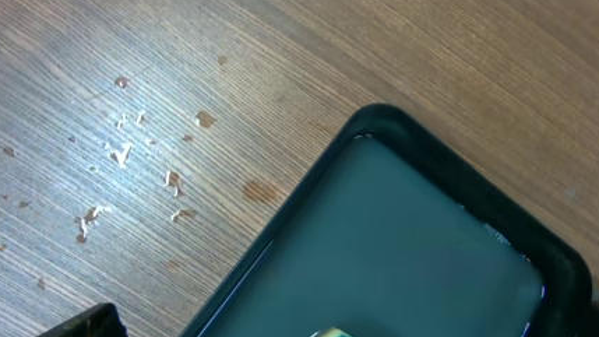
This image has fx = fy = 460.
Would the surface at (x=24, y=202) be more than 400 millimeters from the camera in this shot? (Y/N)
N
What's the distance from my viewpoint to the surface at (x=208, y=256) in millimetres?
The camera sees the surface at (x=208, y=256) at a depth of 272 millimeters.
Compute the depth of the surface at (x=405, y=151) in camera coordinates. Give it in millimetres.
The surface at (x=405, y=151) lies at roughly 293 millimeters from the camera.
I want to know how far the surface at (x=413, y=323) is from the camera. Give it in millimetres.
Relative to the camera, the surface at (x=413, y=323) sits at a depth of 276 millimeters.
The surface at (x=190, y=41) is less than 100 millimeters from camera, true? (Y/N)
N
